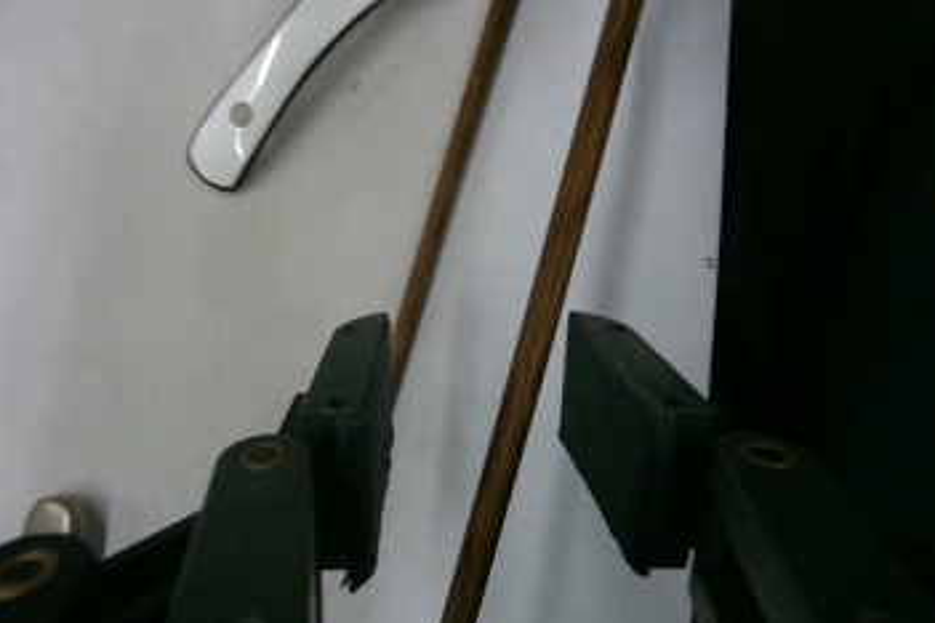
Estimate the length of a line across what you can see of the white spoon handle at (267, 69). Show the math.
True size ≈ 1.4 cm
Opposite edges: (252, 58), (294, 91)
Size in pixels = √((294 − 252)² + (91 − 58)²) = 53 px
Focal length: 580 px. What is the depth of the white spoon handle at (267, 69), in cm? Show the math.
Distance = focal length × true size ÷ size in pixels = 580 × 1.4 ÷ 53 = 15.3 cm
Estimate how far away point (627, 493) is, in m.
0.079
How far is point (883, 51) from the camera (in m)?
0.196
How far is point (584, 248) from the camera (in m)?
0.152
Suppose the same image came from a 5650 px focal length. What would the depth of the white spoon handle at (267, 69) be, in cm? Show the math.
Distance = focal length × true size ÷ size in pixels = 5650 × 1.4 ÷ 53 = 149.2 cm
